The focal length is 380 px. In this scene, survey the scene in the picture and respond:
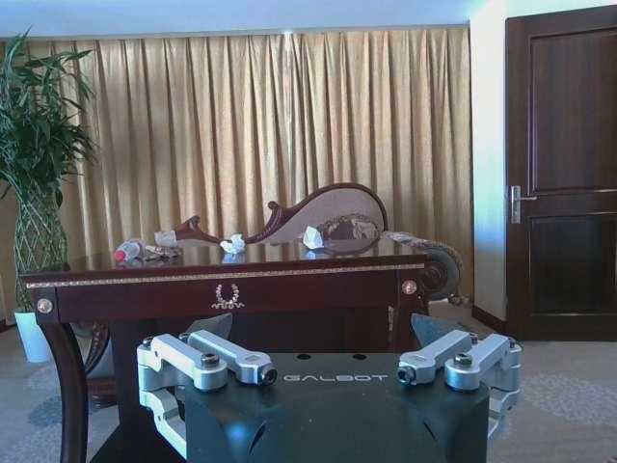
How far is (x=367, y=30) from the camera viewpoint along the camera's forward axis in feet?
10.36

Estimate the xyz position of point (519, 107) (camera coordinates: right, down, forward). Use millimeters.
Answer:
(1328, -782, 2317)

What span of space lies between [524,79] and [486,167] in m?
0.61

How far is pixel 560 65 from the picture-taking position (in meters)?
2.25

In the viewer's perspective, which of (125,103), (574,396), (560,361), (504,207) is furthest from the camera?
(125,103)

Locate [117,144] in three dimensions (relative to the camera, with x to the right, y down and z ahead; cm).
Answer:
(-156.4, -74.7, 312.4)

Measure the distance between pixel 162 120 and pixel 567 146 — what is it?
294.3 centimetres

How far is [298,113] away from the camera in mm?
3163

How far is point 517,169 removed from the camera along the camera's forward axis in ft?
7.71

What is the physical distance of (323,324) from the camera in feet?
5.22

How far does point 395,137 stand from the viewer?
3272mm

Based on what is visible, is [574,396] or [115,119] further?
[115,119]

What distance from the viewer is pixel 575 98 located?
2.25 metres

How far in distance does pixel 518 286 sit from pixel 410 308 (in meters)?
1.67

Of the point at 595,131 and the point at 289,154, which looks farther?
the point at 289,154

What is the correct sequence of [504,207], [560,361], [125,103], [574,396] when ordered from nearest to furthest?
[574,396] → [560,361] → [504,207] → [125,103]

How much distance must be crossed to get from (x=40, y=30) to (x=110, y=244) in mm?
1646

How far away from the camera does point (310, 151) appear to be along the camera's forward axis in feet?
10.59

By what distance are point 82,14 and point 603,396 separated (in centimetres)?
368.7

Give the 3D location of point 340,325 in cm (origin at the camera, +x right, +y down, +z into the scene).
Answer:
(15.3, 38.9, 159.8)

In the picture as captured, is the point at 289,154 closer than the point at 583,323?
No

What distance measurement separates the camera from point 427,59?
3205 mm

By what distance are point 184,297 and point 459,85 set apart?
121.38 inches
